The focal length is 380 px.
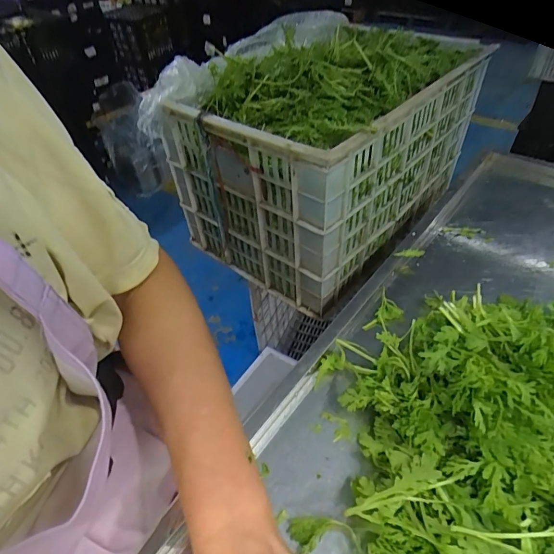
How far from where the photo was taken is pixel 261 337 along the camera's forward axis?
1.289m

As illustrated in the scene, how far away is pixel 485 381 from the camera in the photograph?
32.7 cm

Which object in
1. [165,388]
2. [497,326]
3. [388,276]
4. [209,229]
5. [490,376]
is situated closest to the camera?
[165,388]

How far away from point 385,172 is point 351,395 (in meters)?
0.462

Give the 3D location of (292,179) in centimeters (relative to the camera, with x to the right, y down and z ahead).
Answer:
(2.6, -16.2, 63.4)

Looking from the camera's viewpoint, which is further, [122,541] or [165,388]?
[122,541]

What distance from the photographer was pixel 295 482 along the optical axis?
395 millimetres

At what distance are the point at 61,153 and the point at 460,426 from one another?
1.322 ft

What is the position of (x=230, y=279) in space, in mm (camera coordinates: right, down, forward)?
(-213, 10, 1743)

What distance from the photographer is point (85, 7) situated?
1675mm

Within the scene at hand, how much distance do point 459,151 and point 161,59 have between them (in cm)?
191.8

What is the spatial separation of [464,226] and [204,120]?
483 mm

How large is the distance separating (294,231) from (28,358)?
0.544m

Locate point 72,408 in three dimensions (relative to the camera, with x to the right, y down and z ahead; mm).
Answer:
(-134, 86, 251)

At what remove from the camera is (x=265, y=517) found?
0.733ft

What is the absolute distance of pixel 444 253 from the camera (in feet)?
2.129

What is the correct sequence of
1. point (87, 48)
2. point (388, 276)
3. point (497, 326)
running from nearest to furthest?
point (497, 326), point (388, 276), point (87, 48)

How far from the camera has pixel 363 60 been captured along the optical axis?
75.8 cm

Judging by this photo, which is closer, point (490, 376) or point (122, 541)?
point (122, 541)

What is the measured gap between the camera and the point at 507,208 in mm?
678

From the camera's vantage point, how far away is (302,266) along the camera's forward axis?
760 millimetres

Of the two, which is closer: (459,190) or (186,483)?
(186,483)

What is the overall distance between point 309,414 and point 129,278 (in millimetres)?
276
